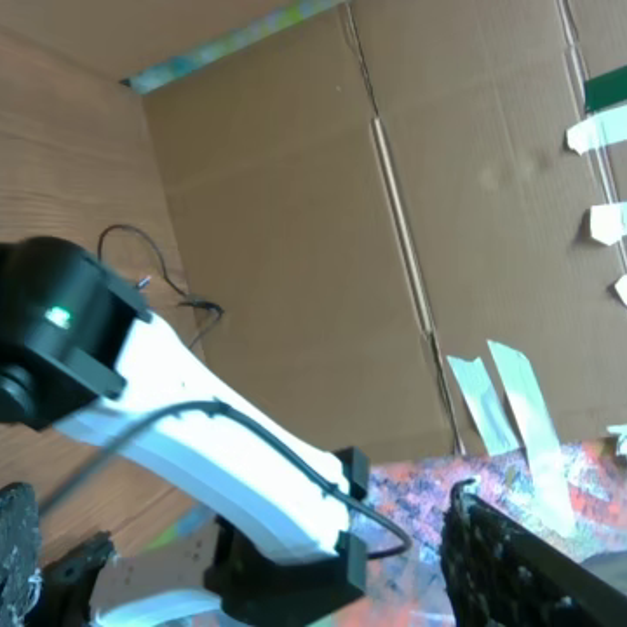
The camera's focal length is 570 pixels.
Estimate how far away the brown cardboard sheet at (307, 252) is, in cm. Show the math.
True size ≈ 41.3 cm
Opposite edges: (191, 281), (394, 231)
Size in pixels = sqrt((394 - 191)^2 + (281 - 231)^2) = 209 px
Distance from the camera = focal length * true size / size in pixels = 570 * 41.3 / 209 = 112.6 cm
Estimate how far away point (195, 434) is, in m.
0.30
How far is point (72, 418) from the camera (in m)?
0.27
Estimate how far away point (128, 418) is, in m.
0.28
